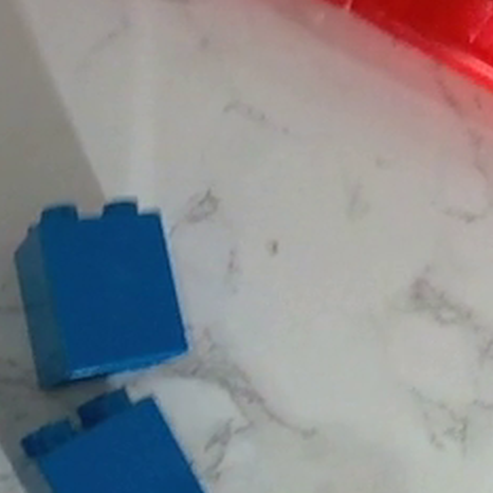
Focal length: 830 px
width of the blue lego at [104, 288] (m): 0.040
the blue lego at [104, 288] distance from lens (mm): 204
